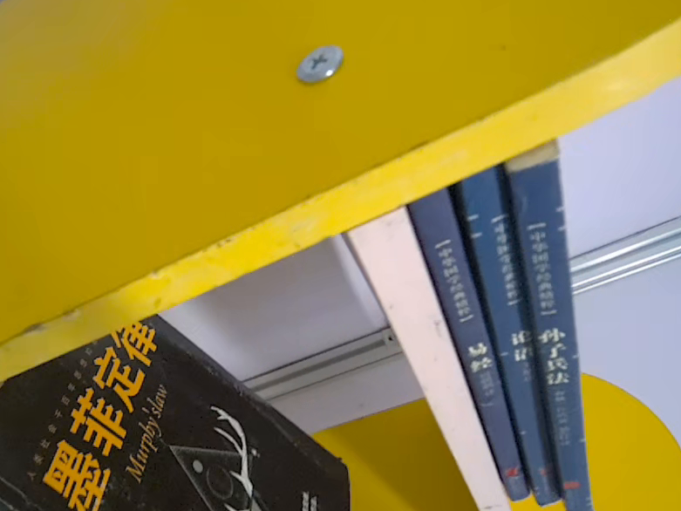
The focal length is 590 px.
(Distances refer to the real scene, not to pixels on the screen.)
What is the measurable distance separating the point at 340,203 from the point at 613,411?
1.677 ft

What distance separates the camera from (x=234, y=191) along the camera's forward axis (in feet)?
0.428

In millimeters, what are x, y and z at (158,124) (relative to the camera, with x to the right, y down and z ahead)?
(-50, -33, 155)

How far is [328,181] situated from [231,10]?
3.01 inches

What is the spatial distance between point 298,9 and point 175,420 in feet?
0.583

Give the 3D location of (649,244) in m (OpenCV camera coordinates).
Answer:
(0.323, -0.006, 0.767)

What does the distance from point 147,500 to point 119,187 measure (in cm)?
13.9

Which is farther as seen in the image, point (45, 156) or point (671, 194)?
point (671, 194)

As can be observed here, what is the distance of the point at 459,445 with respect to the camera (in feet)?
0.727

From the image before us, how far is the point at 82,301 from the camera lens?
0.128 m

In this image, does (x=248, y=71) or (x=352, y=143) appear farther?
(x=248, y=71)

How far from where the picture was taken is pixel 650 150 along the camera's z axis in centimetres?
65.1

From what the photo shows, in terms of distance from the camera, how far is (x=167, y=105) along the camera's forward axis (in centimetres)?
15.8

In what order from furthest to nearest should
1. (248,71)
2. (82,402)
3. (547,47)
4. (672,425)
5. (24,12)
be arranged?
(672,425) > (24,12) > (82,402) > (248,71) > (547,47)

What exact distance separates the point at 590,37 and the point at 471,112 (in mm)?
22

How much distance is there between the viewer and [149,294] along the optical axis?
0.128 meters

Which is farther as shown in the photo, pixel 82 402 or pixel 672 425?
pixel 672 425

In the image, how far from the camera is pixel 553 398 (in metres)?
0.191

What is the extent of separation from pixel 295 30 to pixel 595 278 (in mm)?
689

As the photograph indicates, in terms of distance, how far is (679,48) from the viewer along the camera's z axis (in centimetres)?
12.0

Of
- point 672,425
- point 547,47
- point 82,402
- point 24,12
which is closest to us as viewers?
point 547,47

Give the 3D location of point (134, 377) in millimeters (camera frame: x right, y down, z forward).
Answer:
(-93, 51, 249)

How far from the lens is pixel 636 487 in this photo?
1.740 ft
